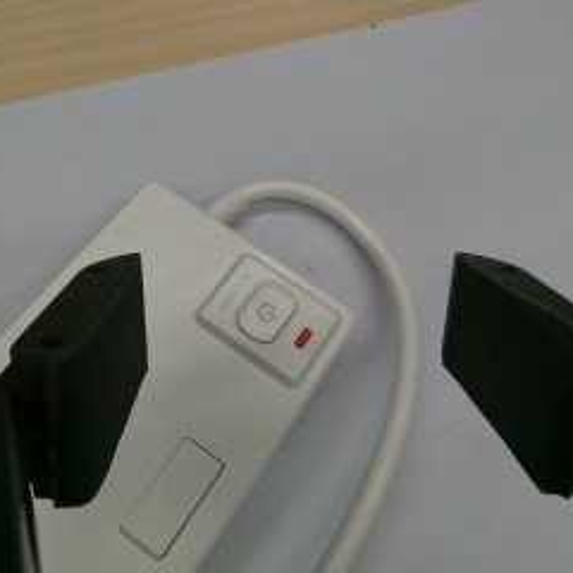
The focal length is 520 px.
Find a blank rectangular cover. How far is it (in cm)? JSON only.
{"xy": [170, 495], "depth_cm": 13.9}
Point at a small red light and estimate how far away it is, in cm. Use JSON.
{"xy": [304, 337], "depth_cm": 15.9}
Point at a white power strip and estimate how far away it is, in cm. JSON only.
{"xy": [204, 395], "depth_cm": 15.2}
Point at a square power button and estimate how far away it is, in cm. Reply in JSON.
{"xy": [266, 313], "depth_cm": 16.0}
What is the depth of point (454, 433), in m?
0.18
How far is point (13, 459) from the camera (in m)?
0.06
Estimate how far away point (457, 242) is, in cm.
20.8
